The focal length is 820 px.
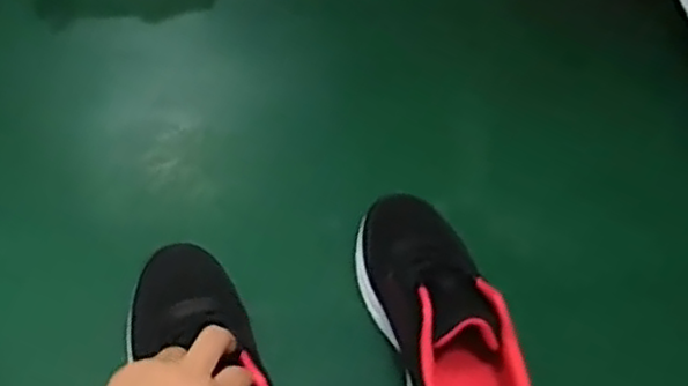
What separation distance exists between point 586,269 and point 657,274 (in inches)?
2.24

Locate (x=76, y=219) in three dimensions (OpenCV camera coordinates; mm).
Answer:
(-260, 25, 776)

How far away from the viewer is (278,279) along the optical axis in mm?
722

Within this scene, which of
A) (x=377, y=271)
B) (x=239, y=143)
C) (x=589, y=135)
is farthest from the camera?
(x=239, y=143)

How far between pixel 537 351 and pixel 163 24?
56.0cm

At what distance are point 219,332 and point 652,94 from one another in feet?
1.512

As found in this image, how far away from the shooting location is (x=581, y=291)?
0.700 m

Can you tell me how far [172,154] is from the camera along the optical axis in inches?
32.99

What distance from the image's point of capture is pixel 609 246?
72.1cm

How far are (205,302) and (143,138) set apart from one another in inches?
11.07

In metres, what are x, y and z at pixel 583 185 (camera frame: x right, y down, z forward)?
(0.214, -0.006, 0.768)

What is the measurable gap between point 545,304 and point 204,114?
0.406m

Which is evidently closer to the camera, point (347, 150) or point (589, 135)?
point (589, 135)

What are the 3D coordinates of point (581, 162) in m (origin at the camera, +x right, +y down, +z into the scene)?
(0.214, -0.027, 0.778)

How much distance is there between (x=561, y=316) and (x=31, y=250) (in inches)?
18.75

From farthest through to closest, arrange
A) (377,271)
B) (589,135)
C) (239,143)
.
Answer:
(239,143), (589,135), (377,271)

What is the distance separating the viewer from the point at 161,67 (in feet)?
2.988

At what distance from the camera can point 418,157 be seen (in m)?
0.879

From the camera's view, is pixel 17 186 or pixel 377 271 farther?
pixel 17 186

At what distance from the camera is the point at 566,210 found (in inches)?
30.14

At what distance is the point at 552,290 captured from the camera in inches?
28.07

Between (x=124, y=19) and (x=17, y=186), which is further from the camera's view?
(x=124, y=19)

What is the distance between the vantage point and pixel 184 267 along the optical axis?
25.57 inches
